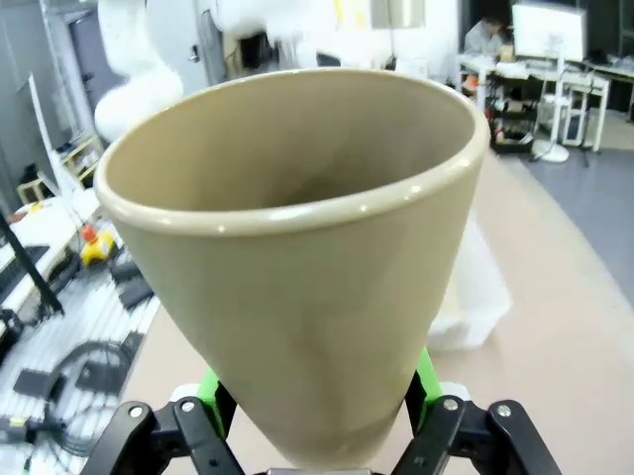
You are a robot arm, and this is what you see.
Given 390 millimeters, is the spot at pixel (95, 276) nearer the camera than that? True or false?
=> False.
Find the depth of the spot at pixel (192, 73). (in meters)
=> It's roughly 3.480 meters from the lens.
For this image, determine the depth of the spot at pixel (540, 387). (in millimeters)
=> Close to 301 millimeters.
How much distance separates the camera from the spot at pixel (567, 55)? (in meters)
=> 2.041 meters, roughly.
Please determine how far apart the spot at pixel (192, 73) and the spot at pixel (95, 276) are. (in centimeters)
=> Approximately 346.4 centimeters.
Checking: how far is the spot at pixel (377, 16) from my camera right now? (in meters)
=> Roughly 3.250 meters from the viewpoint.
